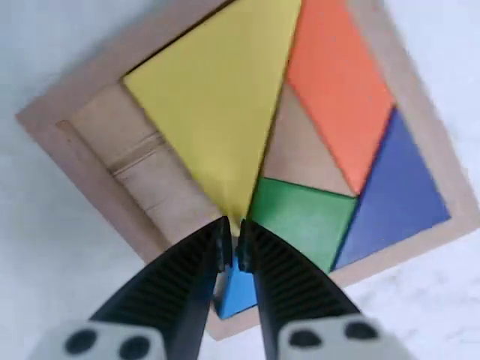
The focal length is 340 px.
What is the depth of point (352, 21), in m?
0.114
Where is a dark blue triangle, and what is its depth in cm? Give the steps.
Location: (397, 194)
Opposite edges: (363, 188), (445, 220)
Apparent span = √((445 − 363)² + (220 − 188)²) = 88 px
Actual span ≈ 3.7 cm
Depth = focal length × actual span ÷ apparent span = 340 × 3.7 ÷ 88 = 14.3 cm
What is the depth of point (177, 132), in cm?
12.8
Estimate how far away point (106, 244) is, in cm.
15.0
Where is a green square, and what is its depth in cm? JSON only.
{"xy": [304, 218], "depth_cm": 14.3}
